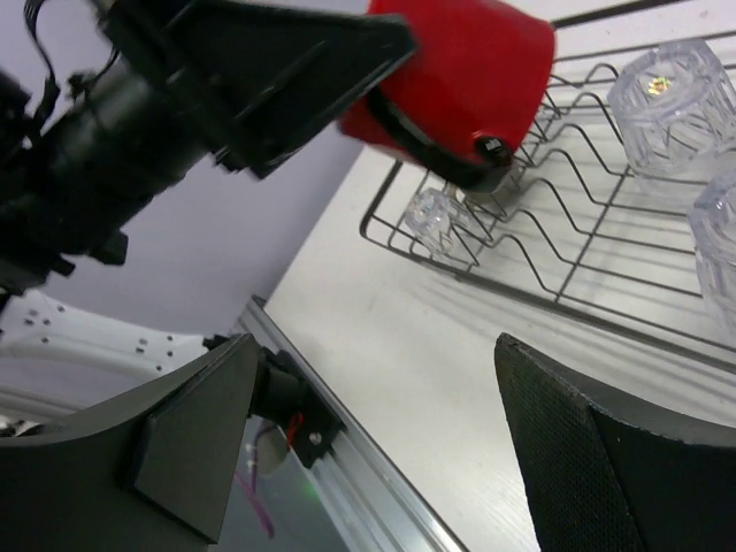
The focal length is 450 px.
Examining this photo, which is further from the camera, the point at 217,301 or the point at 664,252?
the point at 217,301

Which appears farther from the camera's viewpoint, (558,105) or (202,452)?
(558,105)

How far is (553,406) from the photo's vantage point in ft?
0.371

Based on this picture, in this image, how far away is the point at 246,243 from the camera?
789mm

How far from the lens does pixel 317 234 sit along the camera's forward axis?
2.602ft

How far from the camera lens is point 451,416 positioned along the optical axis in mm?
433

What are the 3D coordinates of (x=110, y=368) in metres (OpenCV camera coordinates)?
(-0.274, 0.088, 0.461)

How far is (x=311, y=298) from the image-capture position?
28.01 inches

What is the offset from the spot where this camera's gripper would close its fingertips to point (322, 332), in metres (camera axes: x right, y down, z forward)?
(-0.077, 0.053, 0.498)

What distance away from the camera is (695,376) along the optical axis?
1.010 feet

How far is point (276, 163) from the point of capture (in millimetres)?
182

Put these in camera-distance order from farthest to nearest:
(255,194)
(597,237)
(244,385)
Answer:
1. (255,194)
2. (597,237)
3. (244,385)

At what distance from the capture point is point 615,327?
36.1cm

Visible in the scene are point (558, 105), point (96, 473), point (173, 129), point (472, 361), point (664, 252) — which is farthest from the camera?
point (558, 105)

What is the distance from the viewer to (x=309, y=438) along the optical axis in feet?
1.778

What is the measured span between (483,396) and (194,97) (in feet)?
1.146

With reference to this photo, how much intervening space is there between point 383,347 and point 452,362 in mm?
108

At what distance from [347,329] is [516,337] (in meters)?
0.253

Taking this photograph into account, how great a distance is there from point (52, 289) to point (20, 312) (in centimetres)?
27.8

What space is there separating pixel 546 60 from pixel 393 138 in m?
0.074

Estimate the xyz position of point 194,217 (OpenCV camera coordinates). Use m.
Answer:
(-0.296, -0.106, 0.731)

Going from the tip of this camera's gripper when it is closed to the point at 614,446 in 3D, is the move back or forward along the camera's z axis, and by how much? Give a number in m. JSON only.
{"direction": "back", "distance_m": 0.064}

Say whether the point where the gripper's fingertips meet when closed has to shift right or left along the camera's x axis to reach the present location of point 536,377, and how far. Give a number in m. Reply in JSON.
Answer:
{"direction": "right", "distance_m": 0.045}

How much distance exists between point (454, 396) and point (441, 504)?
9.8 cm

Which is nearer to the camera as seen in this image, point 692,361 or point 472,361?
point 692,361

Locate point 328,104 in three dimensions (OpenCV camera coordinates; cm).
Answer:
(-1.9, -7.1, 17.9)

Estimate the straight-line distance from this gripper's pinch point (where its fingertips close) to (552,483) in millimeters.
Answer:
67
